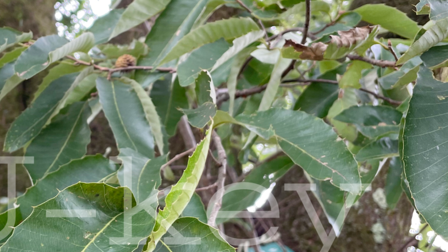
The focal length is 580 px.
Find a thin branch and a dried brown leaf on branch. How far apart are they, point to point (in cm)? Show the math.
Thin branch: at (219, 178), depth ~ 54.9 cm
Dried brown leaf on branch: at (335, 41), depth ~ 58.5 cm
Gap across the image ~ 18.5 cm
Depth gap = 58.5 - 54.9 = 3.6 cm
Total distance = sqrt(gap across the image**2 + depth gap**2) = sqrt(18.5**2 + 3.6**2) = 18.8 cm
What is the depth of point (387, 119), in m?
0.657
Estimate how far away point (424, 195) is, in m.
0.452
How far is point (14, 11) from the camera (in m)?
1.283
